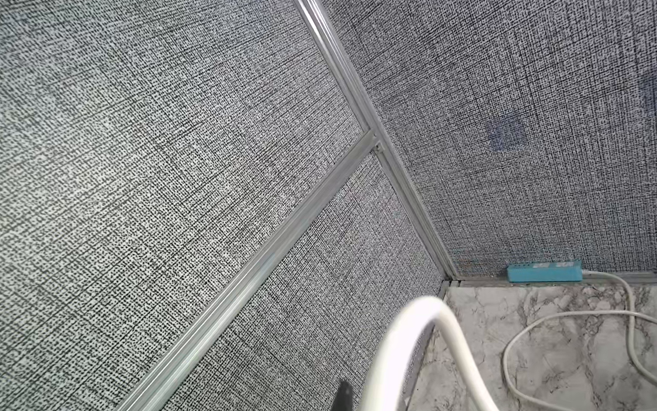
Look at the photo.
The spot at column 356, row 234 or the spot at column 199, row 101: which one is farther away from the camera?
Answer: The spot at column 356, row 234 is deeper.
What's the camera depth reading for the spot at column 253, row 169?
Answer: Somewhere near 524 millimetres.
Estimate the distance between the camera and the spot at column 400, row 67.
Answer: 621 millimetres.
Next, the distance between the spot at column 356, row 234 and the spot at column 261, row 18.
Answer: Close to 436 millimetres.
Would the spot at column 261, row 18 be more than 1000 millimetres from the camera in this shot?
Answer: No.
